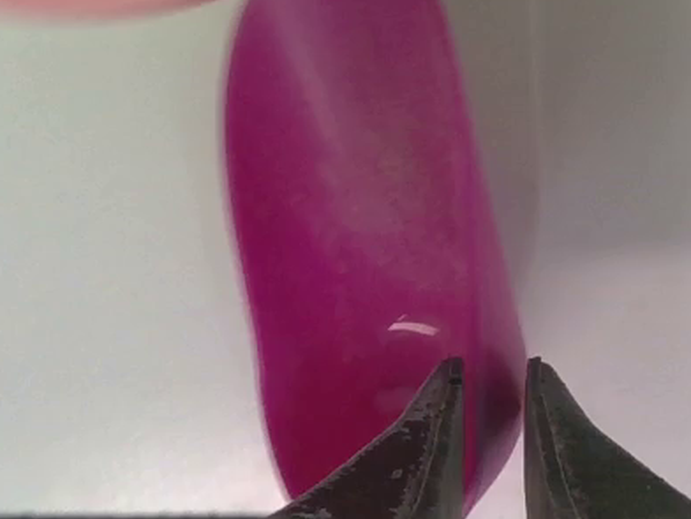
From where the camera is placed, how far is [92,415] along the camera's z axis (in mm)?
211

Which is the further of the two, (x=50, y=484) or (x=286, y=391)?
(x=50, y=484)

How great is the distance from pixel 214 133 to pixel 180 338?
5.2 centimetres

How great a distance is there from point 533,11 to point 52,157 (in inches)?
4.65

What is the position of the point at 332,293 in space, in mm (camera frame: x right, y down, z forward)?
(-2, 8, 172)

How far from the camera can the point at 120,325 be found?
20.4cm

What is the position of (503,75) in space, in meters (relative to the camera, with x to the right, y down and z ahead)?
(0.036, -0.042, 0.173)

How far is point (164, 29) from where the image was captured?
0.611ft

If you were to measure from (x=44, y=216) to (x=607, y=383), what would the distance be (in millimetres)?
143

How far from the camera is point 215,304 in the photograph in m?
0.198

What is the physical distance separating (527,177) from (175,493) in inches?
4.87

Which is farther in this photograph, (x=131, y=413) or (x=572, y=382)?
(x=131, y=413)

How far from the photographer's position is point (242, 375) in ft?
0.657

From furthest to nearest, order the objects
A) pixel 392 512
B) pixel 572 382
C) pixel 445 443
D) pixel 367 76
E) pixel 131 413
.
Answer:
pixel 131 413, pixel 572 382, pixel 367 76, pixel 445 443, pixel 392 512

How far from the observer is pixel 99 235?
0.656ft

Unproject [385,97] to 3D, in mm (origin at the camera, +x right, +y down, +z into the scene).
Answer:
(9, -34, 162)

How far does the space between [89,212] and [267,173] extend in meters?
0.052

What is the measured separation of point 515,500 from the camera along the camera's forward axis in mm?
193

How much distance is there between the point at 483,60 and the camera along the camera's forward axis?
0.567 feet

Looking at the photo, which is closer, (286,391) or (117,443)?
(286,391)

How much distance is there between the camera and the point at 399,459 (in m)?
0.094

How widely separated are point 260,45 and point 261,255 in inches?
1.79

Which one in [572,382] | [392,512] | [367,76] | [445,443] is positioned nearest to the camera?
[392,512]
